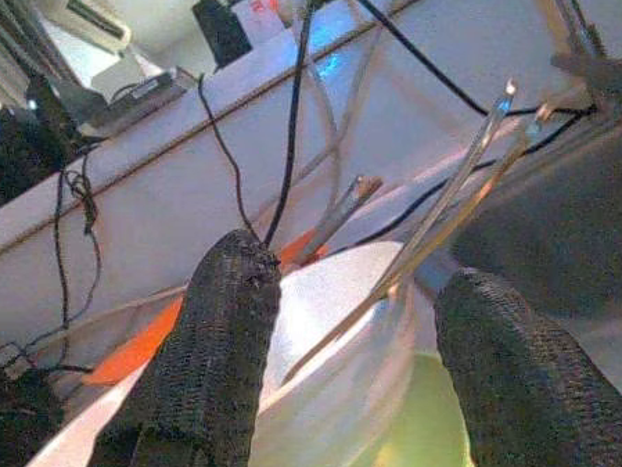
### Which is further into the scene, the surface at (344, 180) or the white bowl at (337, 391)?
Farther: the surface at (344, 180)

